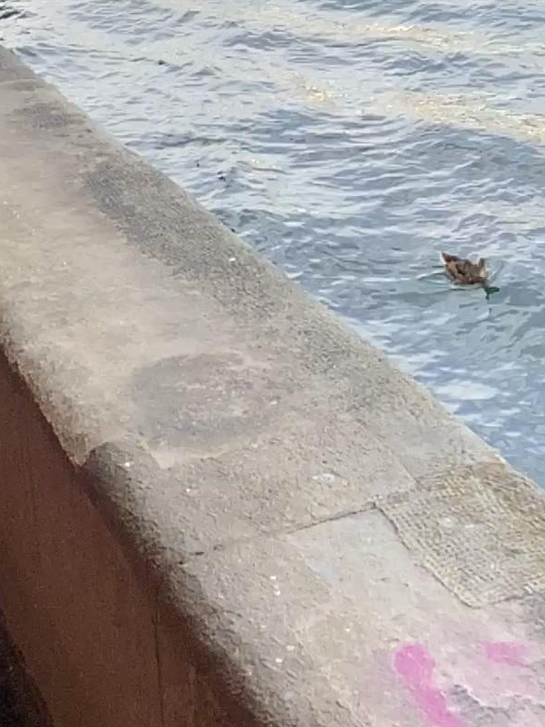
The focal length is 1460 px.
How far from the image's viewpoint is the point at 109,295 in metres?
1.99

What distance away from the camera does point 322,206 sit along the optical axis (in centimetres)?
224

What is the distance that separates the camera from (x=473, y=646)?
1.31 m

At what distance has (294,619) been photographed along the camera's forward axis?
4.38ft

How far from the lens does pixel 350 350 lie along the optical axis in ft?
5.97

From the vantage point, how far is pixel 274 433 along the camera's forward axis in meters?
1.64

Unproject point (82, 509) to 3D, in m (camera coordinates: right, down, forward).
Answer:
(-0.22, 0.17, 1.73)

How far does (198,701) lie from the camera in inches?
54.6

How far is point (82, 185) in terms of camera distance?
2386 millimetres

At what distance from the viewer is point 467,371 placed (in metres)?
1.79
